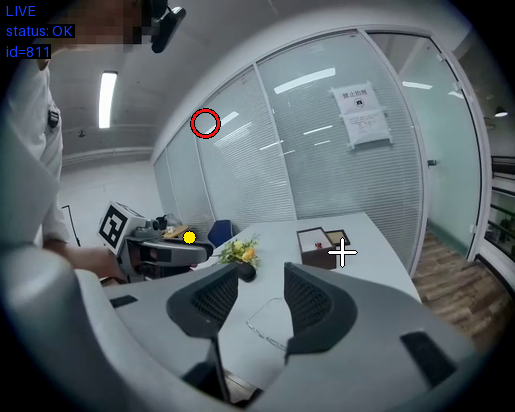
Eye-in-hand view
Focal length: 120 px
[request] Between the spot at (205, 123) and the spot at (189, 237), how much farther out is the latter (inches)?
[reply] 35.6 in.
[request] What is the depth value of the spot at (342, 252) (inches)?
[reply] 17.9 in.
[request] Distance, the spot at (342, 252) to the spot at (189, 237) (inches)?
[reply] 101.8 in.
